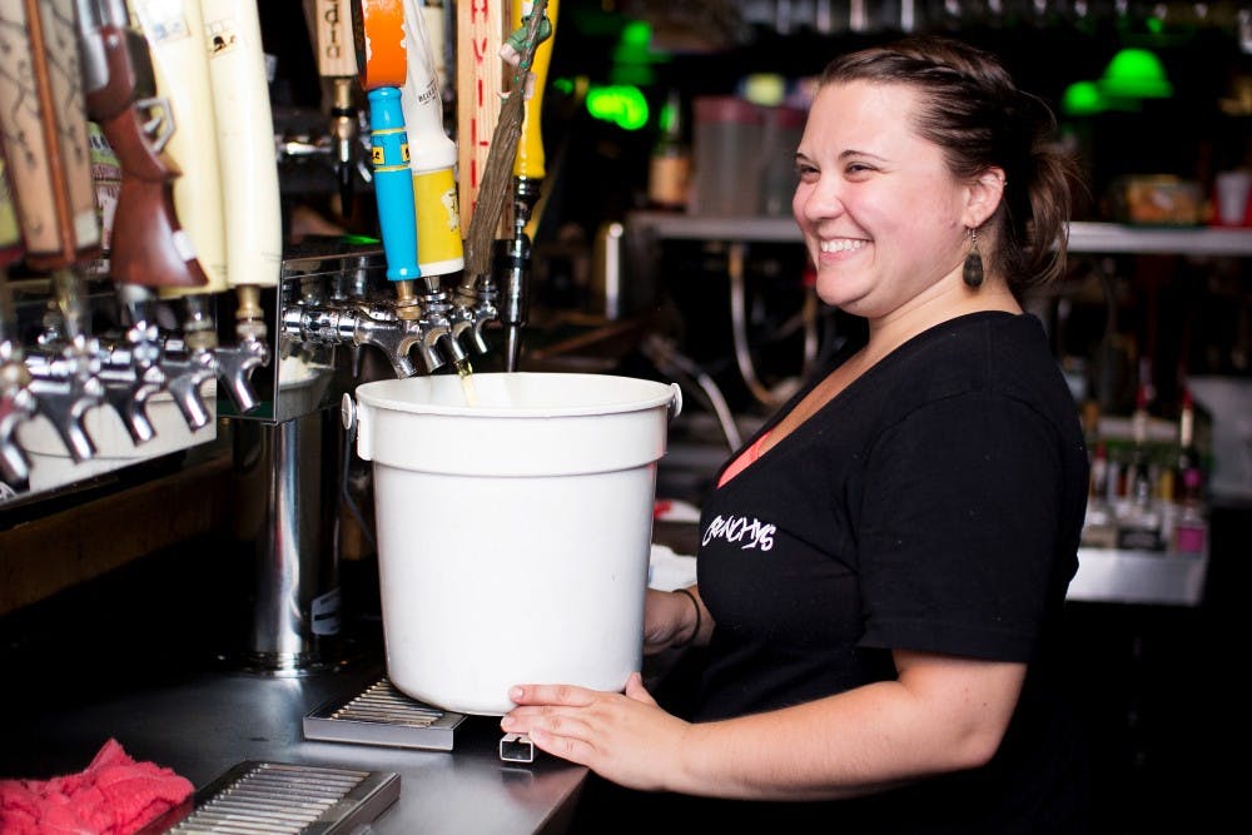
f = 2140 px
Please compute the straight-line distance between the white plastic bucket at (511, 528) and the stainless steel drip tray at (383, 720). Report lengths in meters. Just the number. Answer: 0.26
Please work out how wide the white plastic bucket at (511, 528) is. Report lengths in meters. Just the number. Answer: 0.35
